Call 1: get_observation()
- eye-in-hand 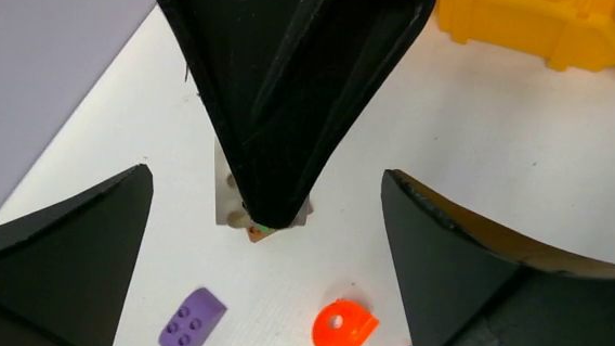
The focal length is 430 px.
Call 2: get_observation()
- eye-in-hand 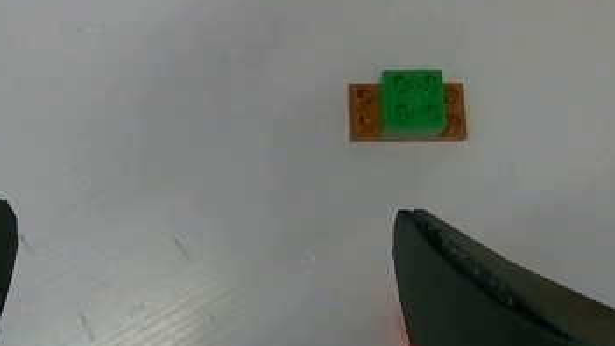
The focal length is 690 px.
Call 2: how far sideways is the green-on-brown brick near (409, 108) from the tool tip 9.7 centimetres to the right
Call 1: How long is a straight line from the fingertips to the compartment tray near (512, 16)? ~31.1 centimetres
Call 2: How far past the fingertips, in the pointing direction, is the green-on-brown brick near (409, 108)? ~15.8 centimetres
